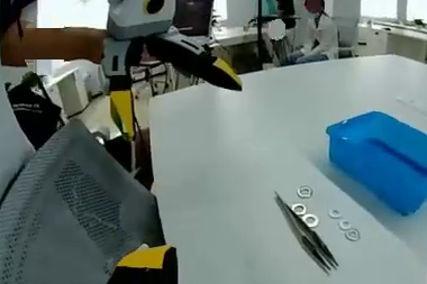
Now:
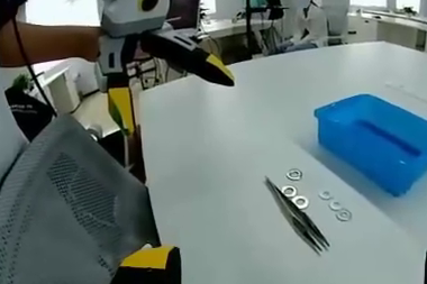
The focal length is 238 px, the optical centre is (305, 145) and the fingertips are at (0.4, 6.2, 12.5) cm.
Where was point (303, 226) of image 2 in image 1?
[313, 245]
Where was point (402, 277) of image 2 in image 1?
out of view
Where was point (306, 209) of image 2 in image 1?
[316, 228]
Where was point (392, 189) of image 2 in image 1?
[401, 208]
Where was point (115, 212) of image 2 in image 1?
[120, 218]
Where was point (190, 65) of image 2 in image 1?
[197, 69]
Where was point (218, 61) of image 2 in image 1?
[229, 68]
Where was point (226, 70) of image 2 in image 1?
[235, 76]
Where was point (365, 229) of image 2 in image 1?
[374, 249]
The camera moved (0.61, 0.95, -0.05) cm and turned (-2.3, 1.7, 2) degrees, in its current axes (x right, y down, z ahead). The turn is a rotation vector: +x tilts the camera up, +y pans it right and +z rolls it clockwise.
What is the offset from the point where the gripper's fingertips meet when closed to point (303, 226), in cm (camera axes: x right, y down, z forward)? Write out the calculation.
Same point in image 1: (313, 245)
Lens distortion: small
With the camera's turn undone = (313, 245) rotated by (2.3, -1.7, -2) degrees = (309, 234)
Shift in y = 234 − 226 = 8 px, too small to triangulate
Estimated depth ≈ 23.9 cm
Right of the camera ≈ -0.2 cm
Down from the camera ≈ 8.4 cm
Offset = (right, down, depth) − fingertips = (-0.2, 8.4, 23.9) − (0.4, 6.2, 12.5) = (-0.6, 2.2, 11.4) cm
Between the fingers? no
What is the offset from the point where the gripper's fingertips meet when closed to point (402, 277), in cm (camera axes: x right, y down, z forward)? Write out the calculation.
Same point in image 1: out of view, so can't triangulate
Estimated depth ≈ 18.2 cm
Right of the camera ≈ 9.0 cm
Down from the camera ≈ 12.2 cm
Offset = (right, down, depth) − fingertips = (9.0, 12.2, 18.2) − (0.4, 6.2, 12.5) = (8.6, 6.0, 5.7) cm
Between the fingers? no
